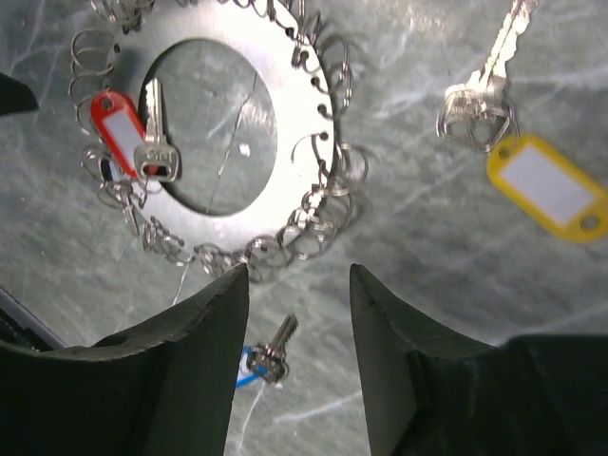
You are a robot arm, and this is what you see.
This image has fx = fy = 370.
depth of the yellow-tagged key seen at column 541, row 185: 0.134 m
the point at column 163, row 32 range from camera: 0.182 m
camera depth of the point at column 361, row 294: 0.120 m
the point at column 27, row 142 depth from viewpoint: 0.256 m
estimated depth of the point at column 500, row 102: 0.134 m
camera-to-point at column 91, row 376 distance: 0.047 m
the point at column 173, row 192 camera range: 0.214 m
